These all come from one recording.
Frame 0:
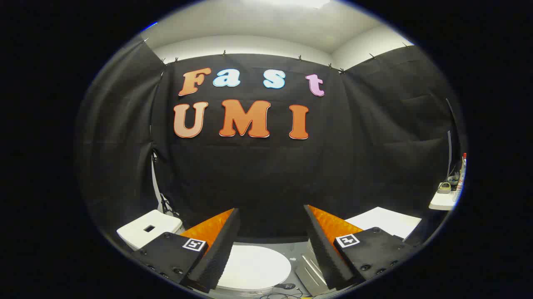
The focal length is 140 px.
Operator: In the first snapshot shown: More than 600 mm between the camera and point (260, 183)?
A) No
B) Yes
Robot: B) Yes
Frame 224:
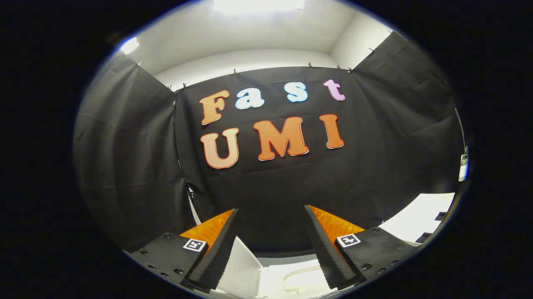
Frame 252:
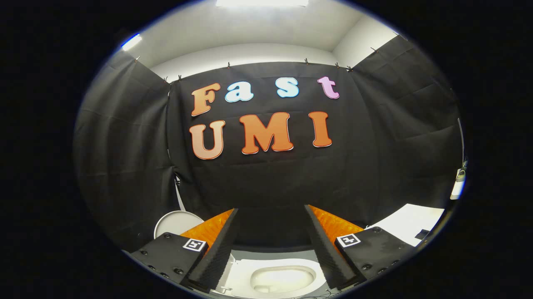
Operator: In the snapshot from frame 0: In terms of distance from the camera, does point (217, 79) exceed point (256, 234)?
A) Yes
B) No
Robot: B) No
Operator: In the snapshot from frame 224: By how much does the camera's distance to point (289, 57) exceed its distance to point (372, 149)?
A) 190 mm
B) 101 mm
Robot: A) 190 mm
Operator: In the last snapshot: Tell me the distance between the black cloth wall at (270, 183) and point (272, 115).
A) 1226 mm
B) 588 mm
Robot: B) 588 mm
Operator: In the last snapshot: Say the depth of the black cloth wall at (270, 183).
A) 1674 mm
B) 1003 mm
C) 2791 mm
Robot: B) 1003 mm
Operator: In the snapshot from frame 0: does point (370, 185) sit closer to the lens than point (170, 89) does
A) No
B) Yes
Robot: A) No
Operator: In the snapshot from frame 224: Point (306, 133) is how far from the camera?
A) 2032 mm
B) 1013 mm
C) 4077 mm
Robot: B) 1013 mm
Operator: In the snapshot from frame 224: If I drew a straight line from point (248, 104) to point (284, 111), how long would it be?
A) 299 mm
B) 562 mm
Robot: A) 299 mm
